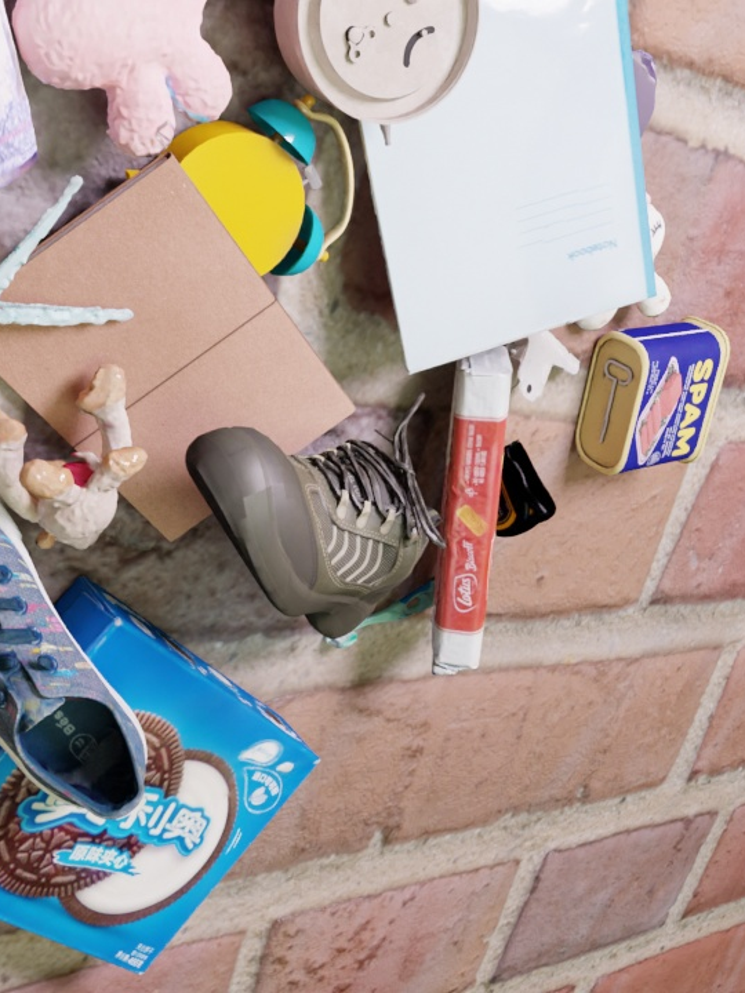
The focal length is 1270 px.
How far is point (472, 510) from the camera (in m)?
0.860
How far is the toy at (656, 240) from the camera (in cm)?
90.0
